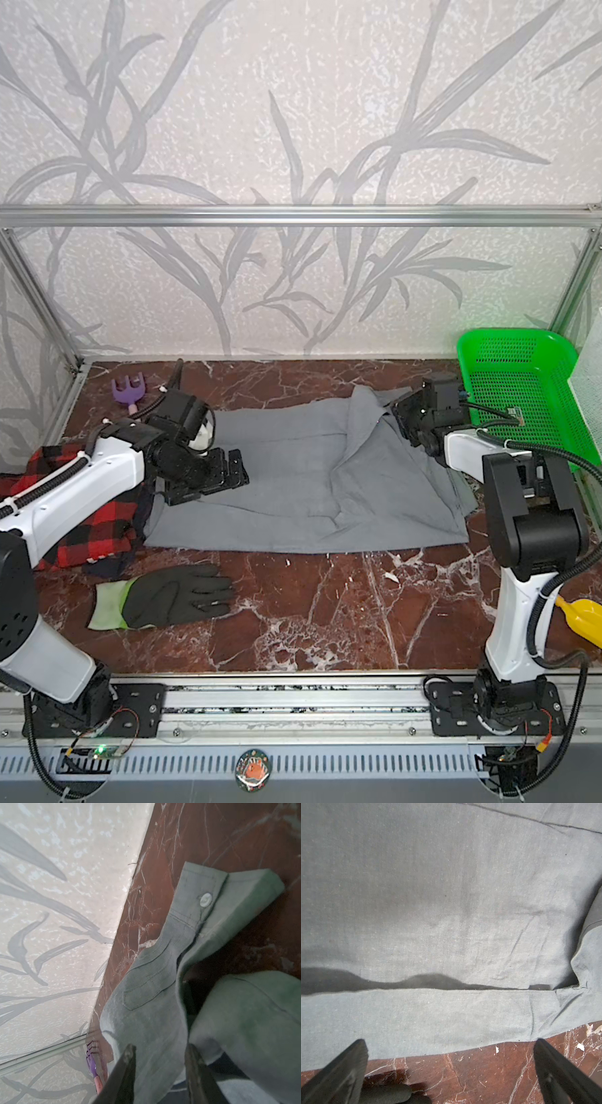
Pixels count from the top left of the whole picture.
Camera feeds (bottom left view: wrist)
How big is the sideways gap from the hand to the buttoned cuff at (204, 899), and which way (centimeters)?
Right by 4.2 centimeters
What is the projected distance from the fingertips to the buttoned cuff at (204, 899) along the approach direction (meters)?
0.086 meters
